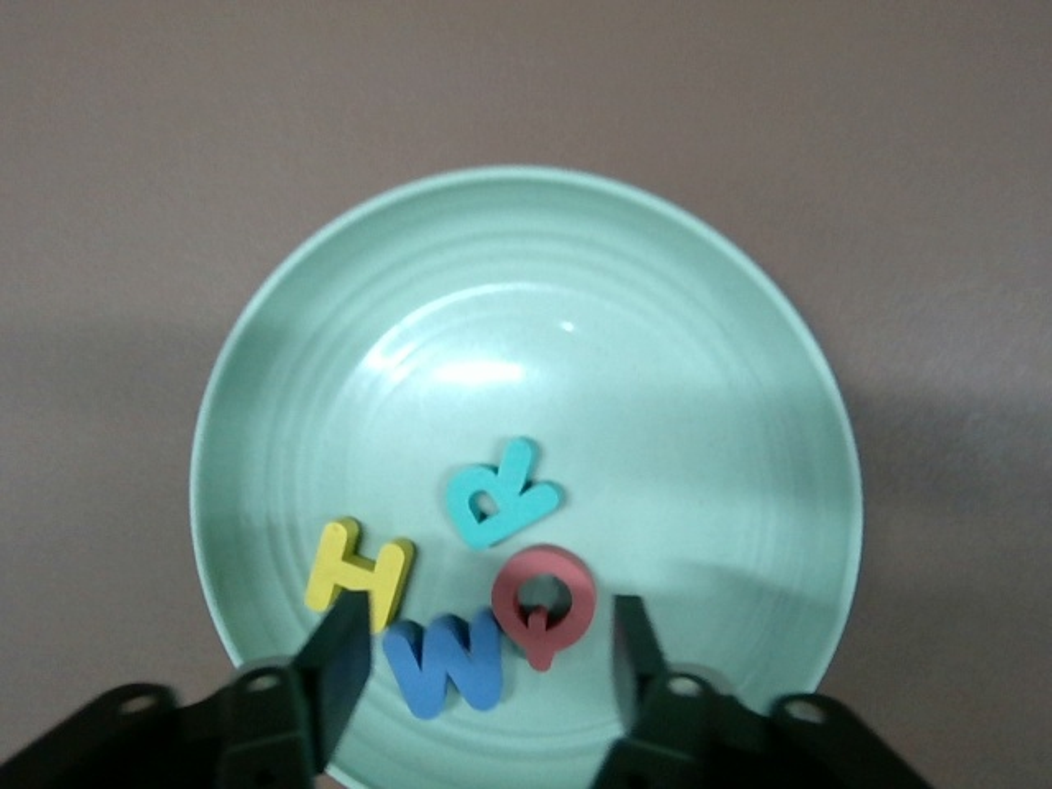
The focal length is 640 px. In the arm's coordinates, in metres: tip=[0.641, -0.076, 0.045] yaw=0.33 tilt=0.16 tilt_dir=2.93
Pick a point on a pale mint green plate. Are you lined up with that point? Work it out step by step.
Pale mint green plate: at (480, 308)
Where the gripper would land: (515, 596)
Offset right in the image ≈ -0.010 m
Offset up in the image ≈ 0.092 m
Image right, in the arm's axes = (cos(yaw), sin(yaw)) = (cos(0.33), sin(0.33)) = (0.946, 0.324)
Image up, in the arm's axes = (-sin(yaw), cos(yaw)) = (-0.324, 0.946)
Move = offset right × image right + offset up × image up = -0.010 × (0.946, 0.324) + 0.092 × (-0.324, 0.946) = (-0.039, 0.084) m
New position = tip + move = (0.641, -0.076) + (-0.039, 0.084) = (0.602, 0.008) m
Distance to move = √((-0.039)² + 0.084²) = 0.093 m
Lined up (within 0.02 m)? 0.093 ≥ 0.02, so no
